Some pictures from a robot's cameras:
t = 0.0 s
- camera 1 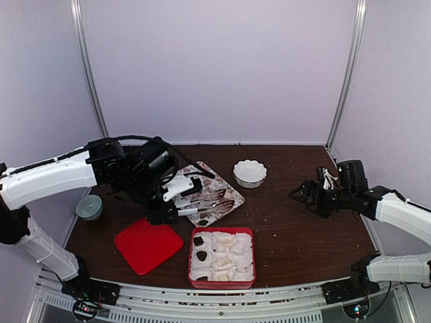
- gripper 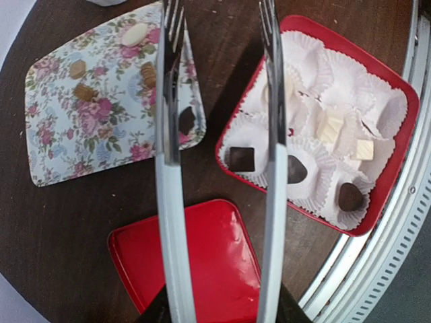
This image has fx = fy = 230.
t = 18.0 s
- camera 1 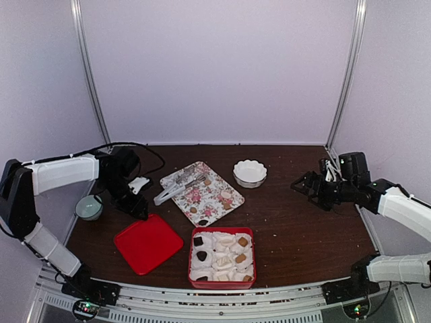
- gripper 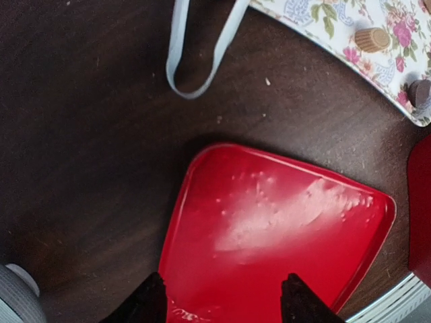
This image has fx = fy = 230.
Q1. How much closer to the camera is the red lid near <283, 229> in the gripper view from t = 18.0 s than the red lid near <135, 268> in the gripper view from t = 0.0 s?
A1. 0.119 metres.

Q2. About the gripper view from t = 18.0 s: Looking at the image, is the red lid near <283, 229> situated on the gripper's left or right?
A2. Right.

